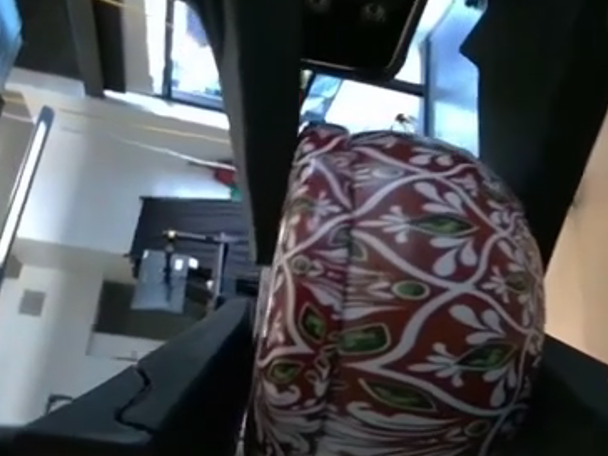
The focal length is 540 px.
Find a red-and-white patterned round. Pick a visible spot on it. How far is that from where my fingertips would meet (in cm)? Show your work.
Where the fingertips would meet: pixel (354, 323), depth: about 11.0 cm
Red-and-white patterned round: pixel (401, 323), depth: about 7.0 cm
Ahead = object depth - fingertip depth = 7.0 - 11.0 = -4.0 cm
Right of the fingertips: about 0.3 cm
Down from the fingertips: about -0.7 cm
Straight-line distance = sqrt(ahead^2 + right^2 + down^2) = sqrt((-4.0)^2 + 0.3^2 + (-0.7)^2) = 4.1 cm
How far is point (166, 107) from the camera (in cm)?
504.3
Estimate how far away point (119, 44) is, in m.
4.472
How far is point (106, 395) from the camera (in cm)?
6.6
